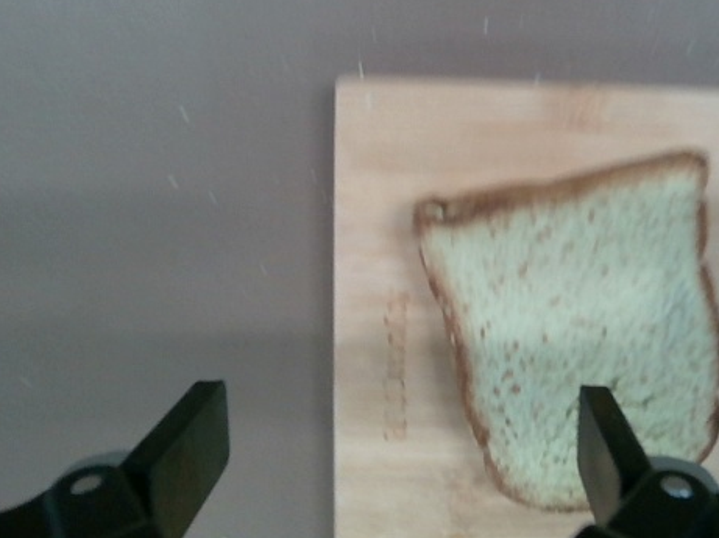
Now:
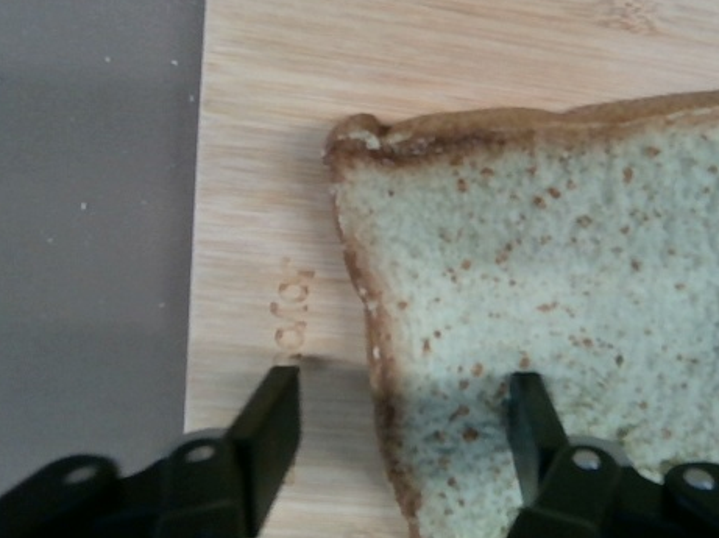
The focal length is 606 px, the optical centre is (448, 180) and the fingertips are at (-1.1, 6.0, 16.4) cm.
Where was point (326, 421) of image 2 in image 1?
[423, 392]
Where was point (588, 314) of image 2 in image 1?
[579, 305]
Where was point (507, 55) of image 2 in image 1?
[513, 150]
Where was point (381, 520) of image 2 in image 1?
[465, 461]
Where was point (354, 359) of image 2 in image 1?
[437, 348]
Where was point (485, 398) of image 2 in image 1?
[523, 364]
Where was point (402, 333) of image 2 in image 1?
[467, 326]
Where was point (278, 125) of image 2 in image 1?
[381, 208]
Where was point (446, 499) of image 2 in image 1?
[506, 433]
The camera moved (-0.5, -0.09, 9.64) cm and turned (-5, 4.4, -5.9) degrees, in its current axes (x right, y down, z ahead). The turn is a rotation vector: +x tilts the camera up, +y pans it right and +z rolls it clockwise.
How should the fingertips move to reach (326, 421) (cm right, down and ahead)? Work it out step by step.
Match in image 1: (423, 392)
Lens distortion: small
Corrected for the turn = (423, 392) rotated by (5, -4.4, 5.9) degrees = (359, 330)
Shift in y = 330 - 421 = -91 px
Pixels from centre = 330 - 180 = 150 px
Depth = (focal length × move down - pixels from centre × move ahead) / shift = (606 × (-0.09) - 150 × 9.64) / (-91) = (-54.54 - 1446) / (-91) = -1500.54 / (-91) = 16.5 cm
Right of the camera = (x - centre x) × depth / focal length = (326 - 448) × 16.5 / 606 = -3.3 cm
Down from the camera = (y - centre y) × depth / focal length = (421 - 180) × 16.5 / 606 = 6.6 cm
From the fingertips = (right, down, depth) - fingertips = (-3.3, 6.6, 16.5) - (-1.1, 6.0, 16.4) = (-2.2, 0.6, 0.1) cm
If I closed now, would that point be between the fingertips? maybe
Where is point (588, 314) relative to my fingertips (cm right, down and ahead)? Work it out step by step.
Match in image 1: (579, 305)
Lens distortion: small
Corrected for the turn = (579, 305) rotated by (5, -4.4, 5.9) degrees = (519, 260)
Shift in x = 519 - 588 = -69 px
Pixels from centre = 519 - 448 = 71 px
Depth = (focal length × move right - pixels from centre × move ahead) / shift = (606 × (-0.5) - 71 × 9.64) / (-69) = (-303 - 684.44) / (-69) = -987.44 / (-69) = 14.3 cm
Right of the camera = (x - centre x) × depth / focal length = (588 - 448) × 14.3 / 606 = 3.3 cm
Down from the camera = (y - centre y) × depth / focal length = (314 - 180) × 14.3 / 606 = 3.2 cm
From the fingertips = (right, down, depth) - fingertips = (3.3, 3.2, 14.3) - (-1.1, 6.0, 16.4) = (4.4, -2.8, -2.1) cm
If I closed now, would that point be between the fingertips? no
